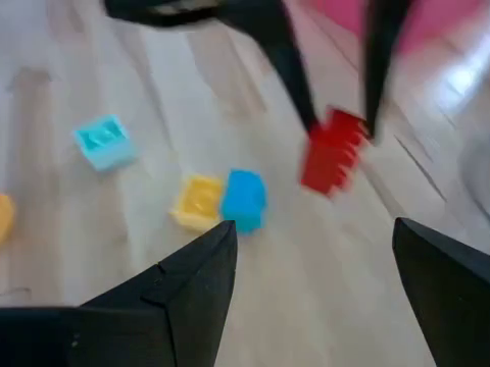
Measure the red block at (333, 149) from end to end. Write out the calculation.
Real size ≈ 4.1 cm
Endpoints: (320, 192), (345, 112)
Size in pixels = √((345 - 320)² + (192 - 112)²) = 84 px
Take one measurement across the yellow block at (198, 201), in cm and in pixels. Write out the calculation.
Real size ≈ 3.6 cm
Endpoints: (193, 228), (203, 176)
Size in pixels = √((203 - 193)² + (228 - 176)²) = 53 px
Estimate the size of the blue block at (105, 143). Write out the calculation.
Real size ≈ 3.9 cm
Endpoints: (94, 121), (117, 167)
Size in pixels = √((117 - 94)² + (167 - 121)²) = 51 px
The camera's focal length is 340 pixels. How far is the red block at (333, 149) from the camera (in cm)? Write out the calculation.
Depth = focal length · real size / size in pixels = 340 · 4.1 / 84 = 16.6 cm
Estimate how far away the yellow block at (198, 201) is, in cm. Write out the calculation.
Depth = focal length · real size / size in pixels = 340 · 3.6 / 53 = 23.1 cm
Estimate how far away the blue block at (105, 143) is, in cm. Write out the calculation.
Depth = focal length · real size / size in pixels = 340 · 3.9 / 51 = 26.0 cm
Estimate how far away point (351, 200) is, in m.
0.248
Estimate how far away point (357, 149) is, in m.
0.160
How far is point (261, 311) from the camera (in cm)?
20.5
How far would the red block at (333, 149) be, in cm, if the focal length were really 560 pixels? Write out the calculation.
Depth = focal length · real size / size in pixels = 560 · 4.1 / 84 = 27.3 cm
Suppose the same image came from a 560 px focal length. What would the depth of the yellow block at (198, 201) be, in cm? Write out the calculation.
Depth = focal length · real size / size in pixels = 560 · 3.6 / 53 = 38.0 cm
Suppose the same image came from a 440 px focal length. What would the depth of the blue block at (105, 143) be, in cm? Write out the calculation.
Depth = focal length · real size / size in pixels = 440 · 3.9 / 51 = 33.6 cm
